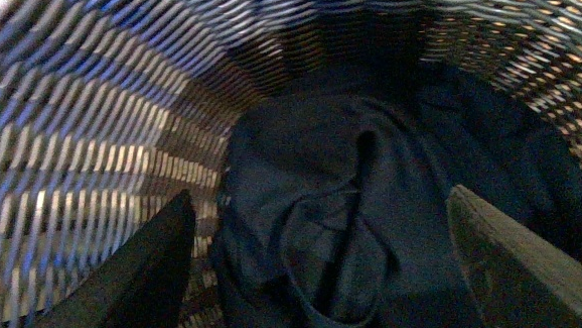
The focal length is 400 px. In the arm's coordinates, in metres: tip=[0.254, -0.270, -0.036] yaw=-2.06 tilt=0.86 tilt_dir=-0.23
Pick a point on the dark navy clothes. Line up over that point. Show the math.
Dark navy clothes: pixel (380, 204)
Where the gripper would land: (363, 216)
Error right in the image ≈ 0.011 m
Error up in the image ≈ 0.007 m
Image right, in the arm's axes = (cos(yaw), sin(yaw)) = (cos(-2.06), sin(-2.06)) = (-0.470, -0.883)
Image up, in the arm's axes = (-sin(yaw), cos(yaw)) = (0.883, -0.470)
Move = error right · image right + error up · image up = 0.011 · (-0.470, -0.883) + 0.007 · (0.883, -0.470) = (0.001, -0.013) m
New position = tip + move = (0.254, -0.270) + (0.001, -0.013) = (0.255, -0.283) m
Distance to move = √(0.001² + (-0.013)²) = 0.013 m
Lined up before the move (within 0.02 m)? 0.013 < 0.02, so yes
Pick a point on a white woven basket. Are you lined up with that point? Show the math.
White woven basket: pixel (109, 62)
Where the gripper would land: (363, 216)
Error right in the image ≈ -0.114 m
Error up in the image ≈ 0.071 m
Image right, in the arm's axes = (cos(yaw), sin(yaw)) = (cos(-2.06), sin(-2.06)) = (-0.470, -0.883)
Image up, in the arm's axes = (-sin(yaw), cos(yaw)) = (0.883, -0.470)
Move = error right · image right + error up · image up = -0.114 · (-0.470, -0.883) + 0.071 · (0.883, -0.470) = (0.116, 0.067) m
New position = tip + move = (0.254, -0.270) + (0.116, 0.067) = (0.370, -0.203) m
Distance to move = √(0.116² + 0.067²) = 0.134 m
Lined up (within 0.02 m)? 0.134 ≥ 0.02, so no
